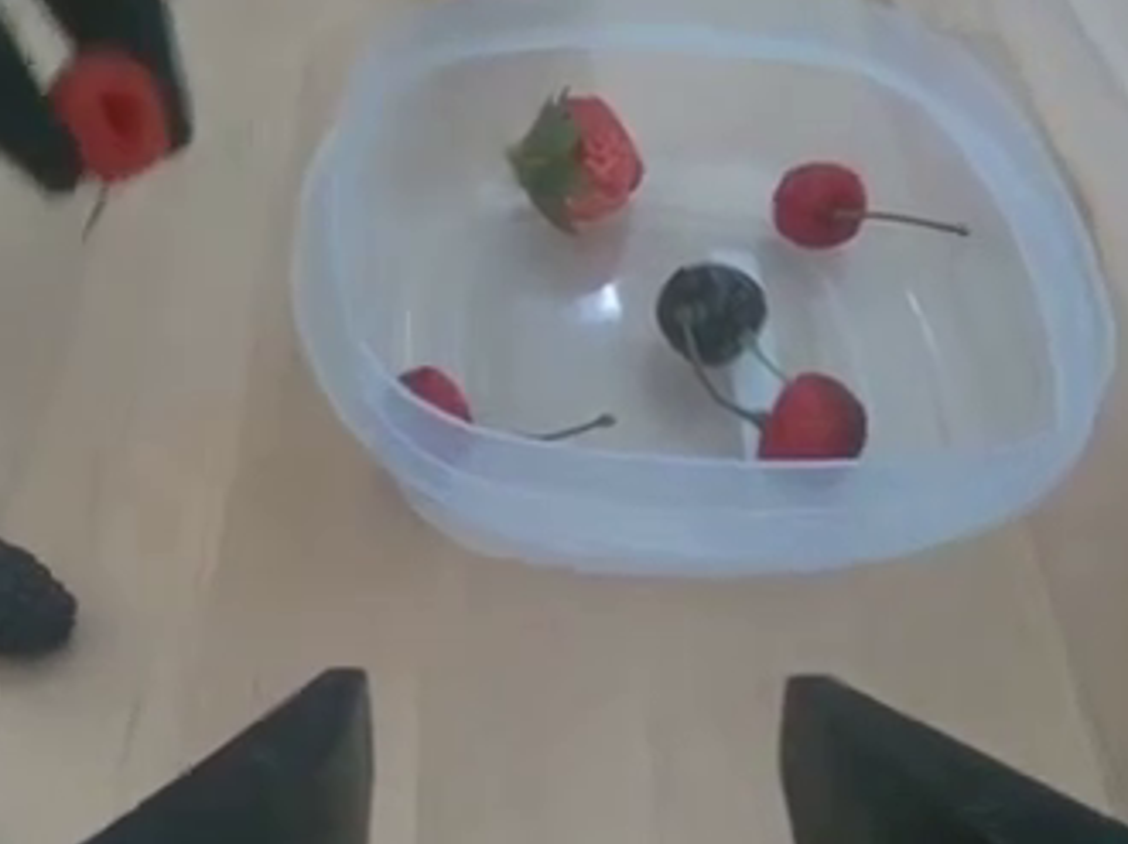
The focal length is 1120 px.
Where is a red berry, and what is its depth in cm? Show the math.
Position in the image: (104, 93)
Edge pixels: (74, 132), (157, 85)
Size in the image = sqrt((157 - 74)**2 + (132 - 85)**2) = 95 px
Actual size ~ 1.8 cm
Depth = focal length * actual size / size in the image = 1120 * 1.8 / 95 = 21.2 cm
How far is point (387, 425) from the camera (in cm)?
21.4
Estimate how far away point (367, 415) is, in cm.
21.8
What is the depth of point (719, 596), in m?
0.24
